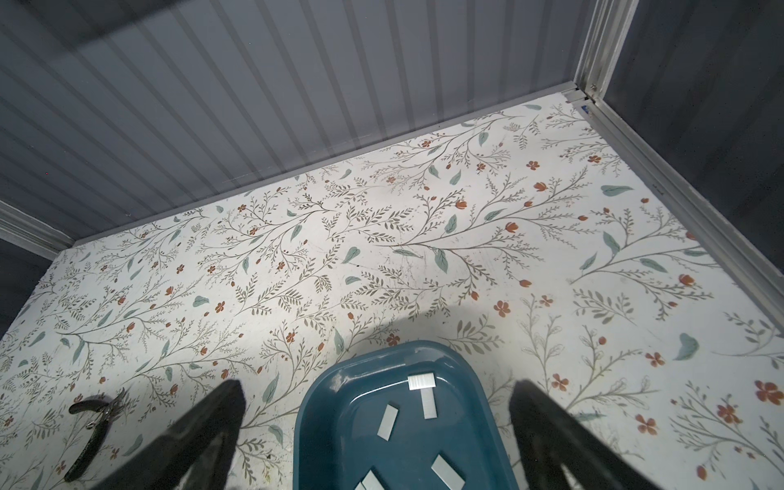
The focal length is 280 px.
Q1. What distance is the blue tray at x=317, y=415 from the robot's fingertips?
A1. 8.1in away.

